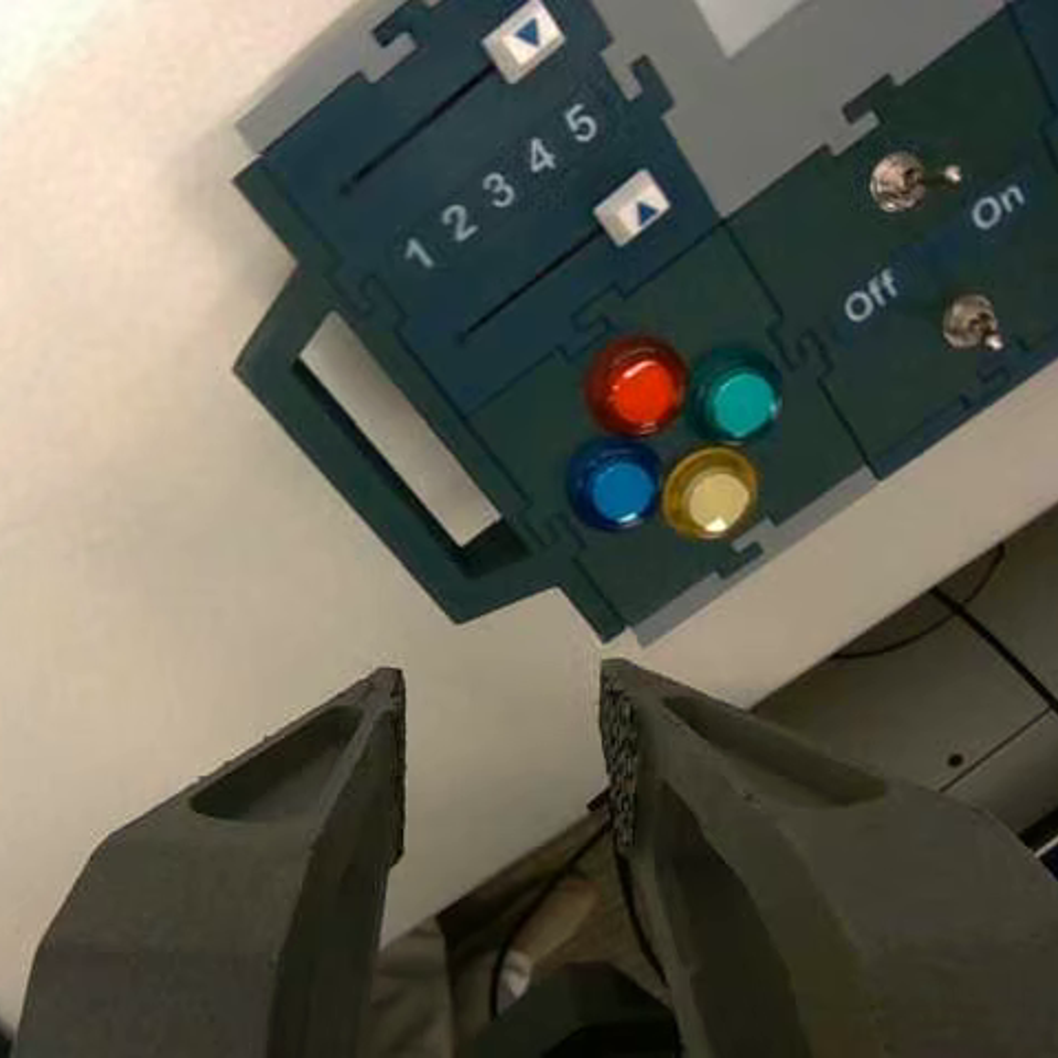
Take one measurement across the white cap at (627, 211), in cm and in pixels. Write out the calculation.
Real span ≈ 2.0 cm
Opposite edges: (603, 231), (660, 185)
Span in the image = √((660 - 603)² + (231 - 185)²) = 73 px
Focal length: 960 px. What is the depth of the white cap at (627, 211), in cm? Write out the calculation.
Depth = focal length × real span / span in the image = 960 × 2.0 / 73 = 26.3 cm
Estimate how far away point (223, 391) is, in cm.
38.5
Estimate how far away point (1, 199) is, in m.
0.350
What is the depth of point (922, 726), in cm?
63.8
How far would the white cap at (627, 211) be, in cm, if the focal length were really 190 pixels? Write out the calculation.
Depth = focal length × real span / span in the image = 190 × 2.0 / 73 = 5.2 cm
